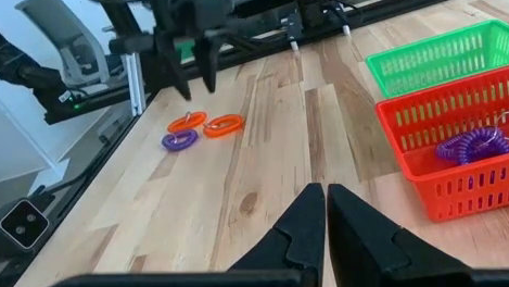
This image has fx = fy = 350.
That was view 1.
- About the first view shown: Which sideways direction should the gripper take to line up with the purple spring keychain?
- right
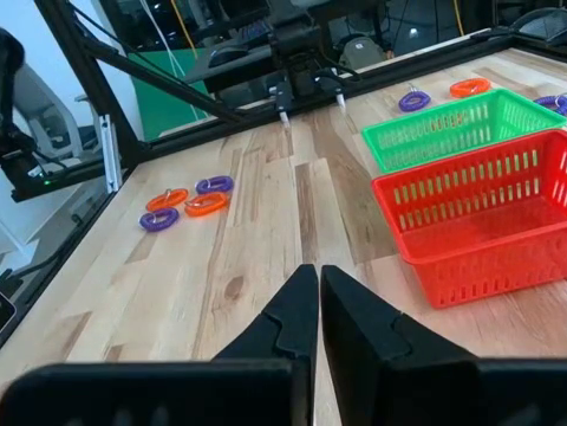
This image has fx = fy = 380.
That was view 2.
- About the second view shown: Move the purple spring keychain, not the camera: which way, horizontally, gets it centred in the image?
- right
